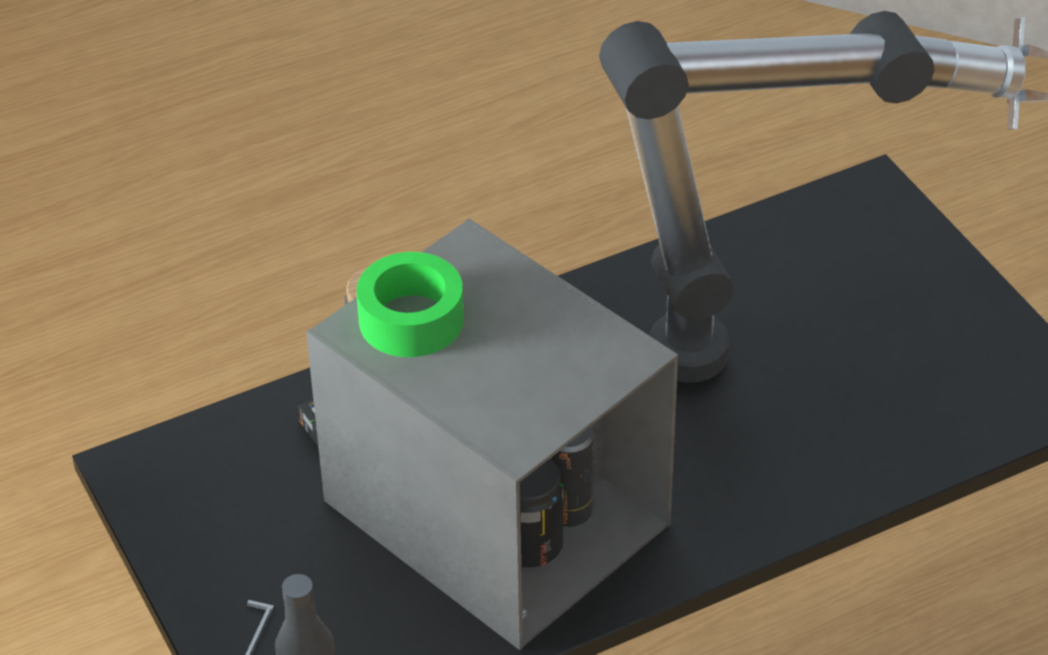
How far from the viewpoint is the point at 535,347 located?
2.63 metres

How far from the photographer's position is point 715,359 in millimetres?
2957

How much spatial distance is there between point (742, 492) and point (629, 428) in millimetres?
178

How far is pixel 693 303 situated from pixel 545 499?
0.34 meters

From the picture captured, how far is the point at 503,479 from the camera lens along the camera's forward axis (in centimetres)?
251.2

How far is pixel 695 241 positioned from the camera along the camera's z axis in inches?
111.51

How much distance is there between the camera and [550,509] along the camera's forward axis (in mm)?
2703

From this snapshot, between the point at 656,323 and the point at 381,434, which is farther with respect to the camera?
the point at 656,323

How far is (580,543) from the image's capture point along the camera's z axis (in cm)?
279.1

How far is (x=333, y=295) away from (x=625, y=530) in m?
1.69

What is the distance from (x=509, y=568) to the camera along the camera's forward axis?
2.61 m

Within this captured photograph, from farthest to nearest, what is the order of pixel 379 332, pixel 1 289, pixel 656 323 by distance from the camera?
pixel 1 289 → pixel 656 323 → pixel 379 332

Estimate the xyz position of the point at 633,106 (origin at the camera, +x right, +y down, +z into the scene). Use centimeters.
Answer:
(11.7, -23.6, 263.8)

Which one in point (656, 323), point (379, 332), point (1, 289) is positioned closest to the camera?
point (379, 332)

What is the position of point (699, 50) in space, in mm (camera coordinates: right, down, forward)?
(190, -299, 2670)

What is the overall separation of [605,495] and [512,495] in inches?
13.44

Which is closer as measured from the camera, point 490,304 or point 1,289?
point 490,304

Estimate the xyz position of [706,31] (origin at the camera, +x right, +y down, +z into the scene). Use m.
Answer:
(0.364, -0.589, 4.924)

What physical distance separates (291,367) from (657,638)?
0.85 m

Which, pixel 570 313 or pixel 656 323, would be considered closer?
pixel 570 313

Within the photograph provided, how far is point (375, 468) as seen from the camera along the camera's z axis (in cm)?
270.9

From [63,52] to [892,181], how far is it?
2.21m

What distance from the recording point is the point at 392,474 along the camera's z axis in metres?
2.69
